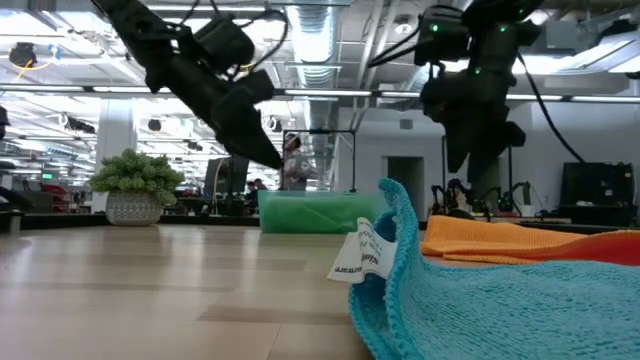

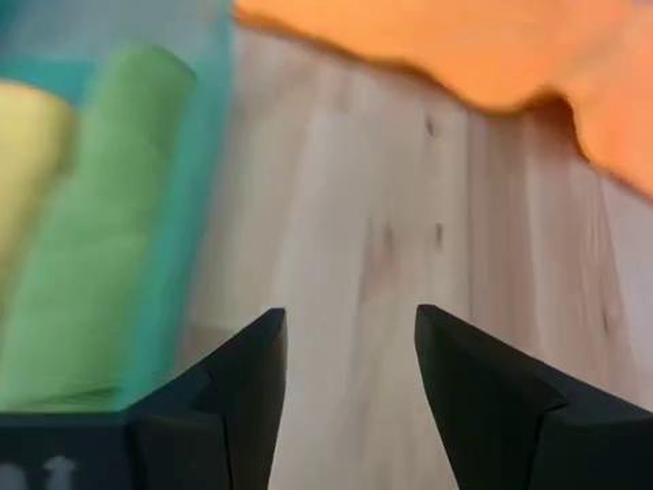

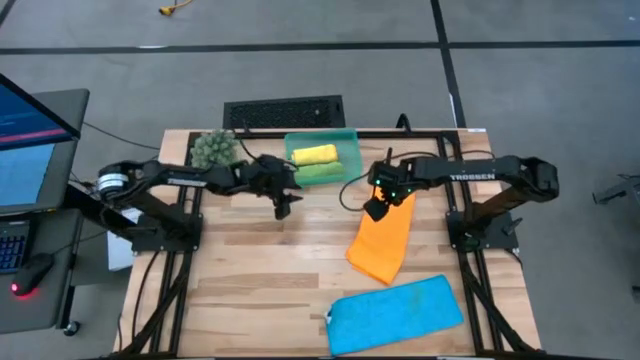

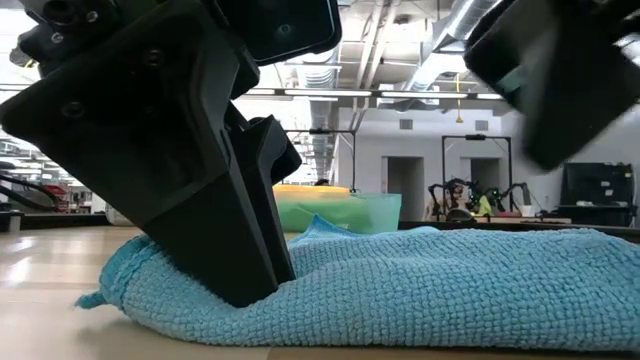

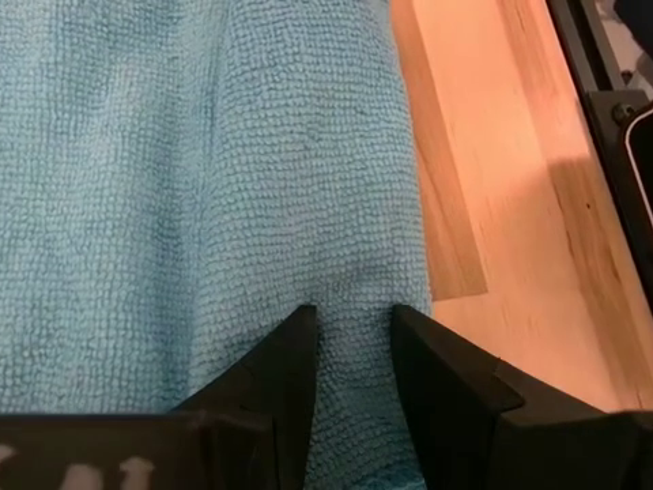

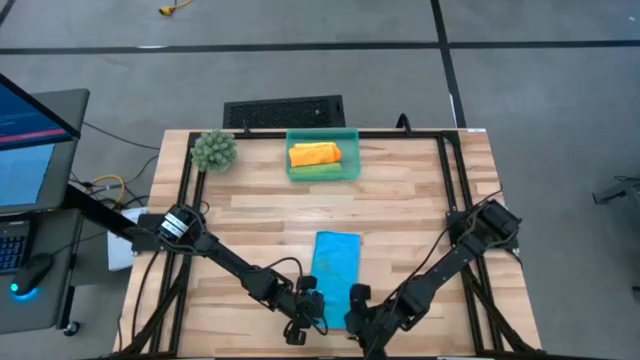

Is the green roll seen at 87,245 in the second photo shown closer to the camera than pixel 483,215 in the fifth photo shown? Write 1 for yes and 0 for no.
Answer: 0
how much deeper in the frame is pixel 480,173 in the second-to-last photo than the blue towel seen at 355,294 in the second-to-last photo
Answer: 2.6 cm
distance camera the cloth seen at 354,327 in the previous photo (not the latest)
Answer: 10.6 cm
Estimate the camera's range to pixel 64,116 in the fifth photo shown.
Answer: 10.5 cm
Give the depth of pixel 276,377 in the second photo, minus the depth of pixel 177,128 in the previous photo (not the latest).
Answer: -2.5 cm
